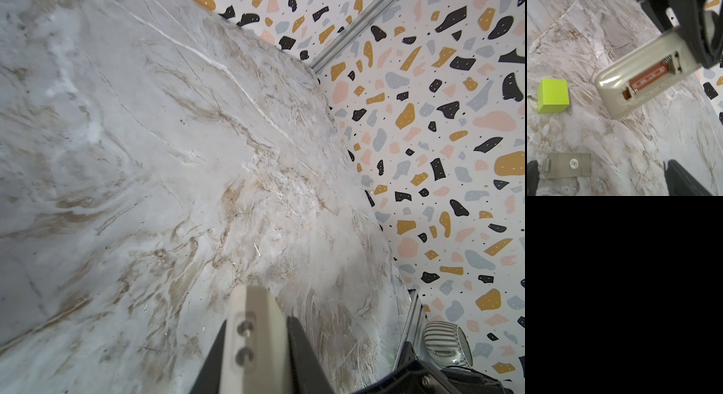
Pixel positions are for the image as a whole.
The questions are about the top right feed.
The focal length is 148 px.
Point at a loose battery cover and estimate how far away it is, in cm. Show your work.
Position in the image: (569, 164)
Opposite edges: (541, 166), (591, 164)
Span in the image = √((591 − 541)² + (166 − 164)²) = 50 px
True span ≈ 6.0 cm
Depth = focal length × true span ÷ span in the image = 148 × 6.0 ÷ 50 = 17.8 cm
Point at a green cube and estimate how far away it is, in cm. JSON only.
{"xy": [552, 94], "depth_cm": 16.7}
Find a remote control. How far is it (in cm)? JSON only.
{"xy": [623, 90], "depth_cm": 12.9}
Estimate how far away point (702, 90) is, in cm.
50.4
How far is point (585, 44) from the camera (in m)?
0.27
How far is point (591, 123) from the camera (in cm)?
21.3
